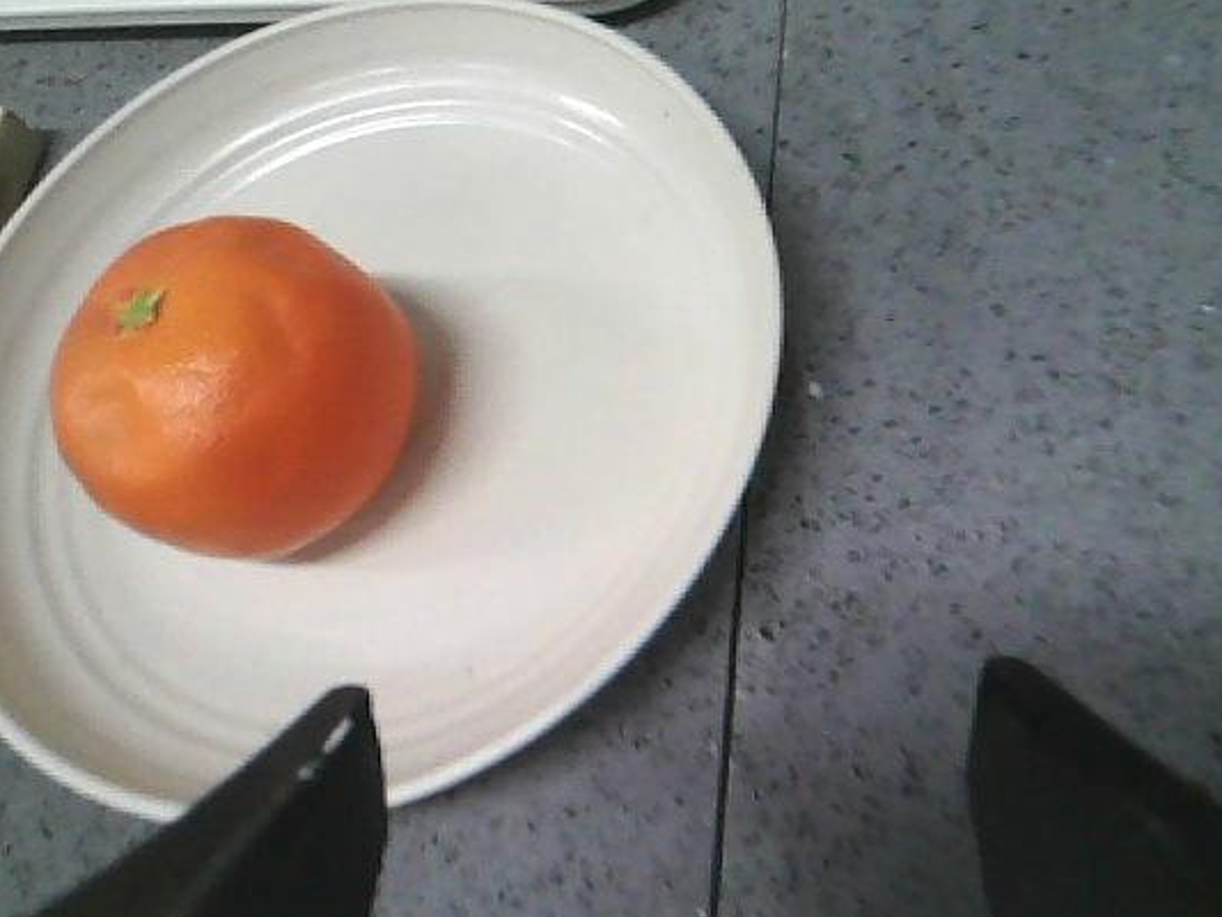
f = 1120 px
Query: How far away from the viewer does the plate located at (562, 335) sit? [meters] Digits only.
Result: 0.263
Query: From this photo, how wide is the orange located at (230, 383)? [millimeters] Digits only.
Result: 68
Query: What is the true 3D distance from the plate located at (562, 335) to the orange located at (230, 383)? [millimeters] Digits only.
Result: 78
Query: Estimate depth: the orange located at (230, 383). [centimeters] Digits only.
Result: 21.0
